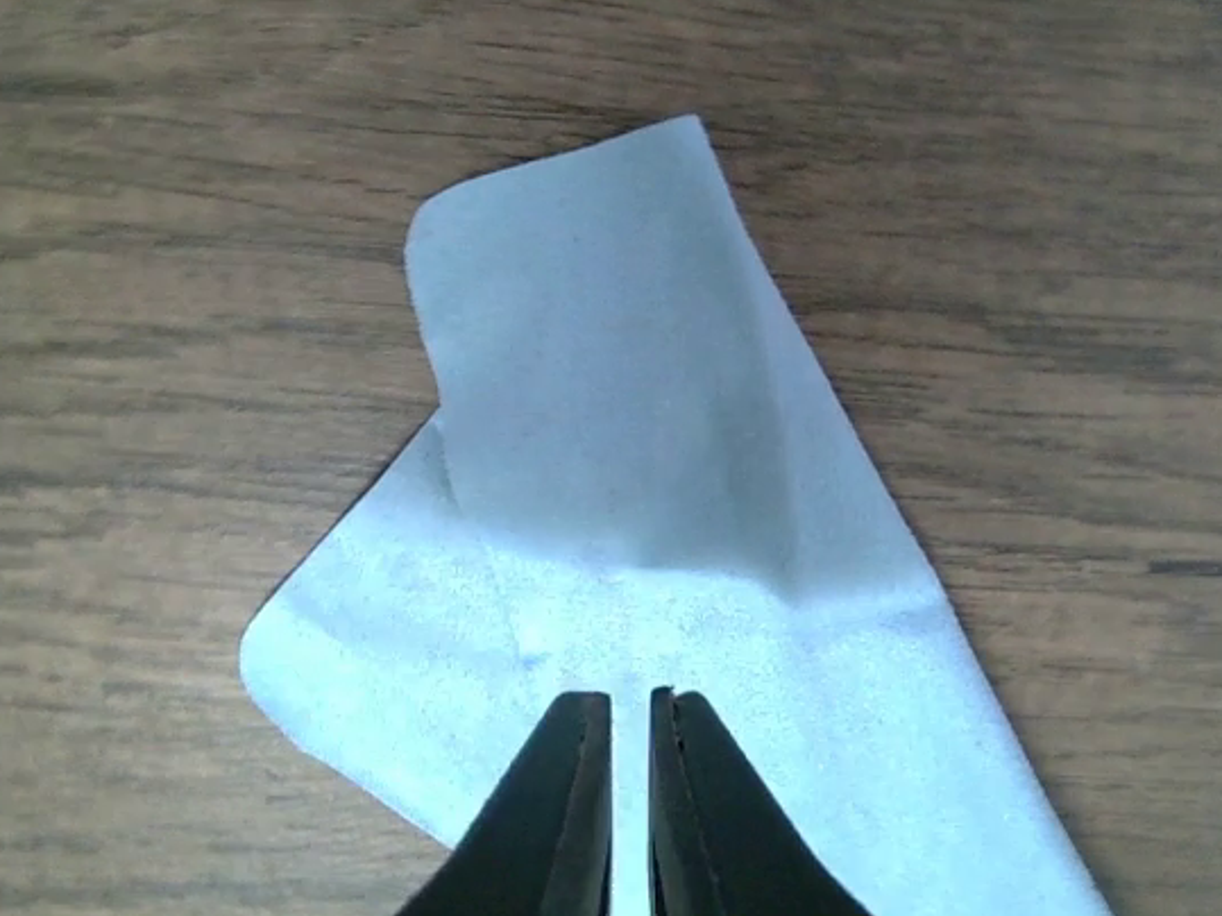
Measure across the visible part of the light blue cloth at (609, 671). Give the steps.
True size ≈ 8.5 cm
Endpoints: (377, 793), (901, 519)
Size in the image = √((901 − 377)² + (793 − 519)²) = 591 px
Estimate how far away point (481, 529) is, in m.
0.12
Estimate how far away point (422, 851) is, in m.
0.13
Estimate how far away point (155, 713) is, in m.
0.13
